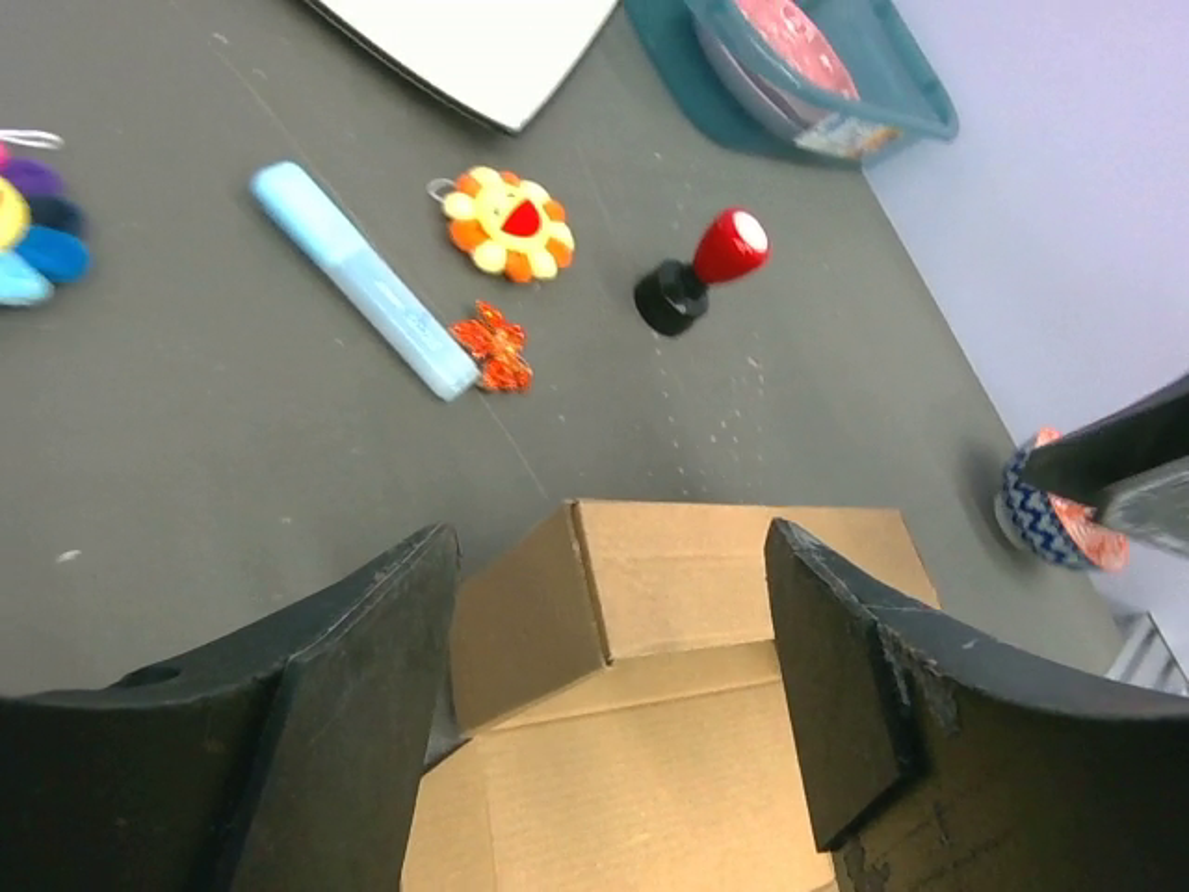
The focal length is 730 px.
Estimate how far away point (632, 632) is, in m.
0.209
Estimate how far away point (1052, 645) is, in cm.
54.7
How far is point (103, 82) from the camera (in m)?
0.283
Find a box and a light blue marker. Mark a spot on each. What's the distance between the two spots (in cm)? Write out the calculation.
Box: at (628, 760), depth ≈ 29.5 cm
Light blue marker: at (287, 190), depth ≈ 29.2 cm
Difference across the image ≈ 27.0 cm
Depth difference = 29.5 - 29.2 = 0.3 cm
Total distance = √(difference across the image² + depth difference²) = √(27.0² + 0.3²) = 27.0 cm
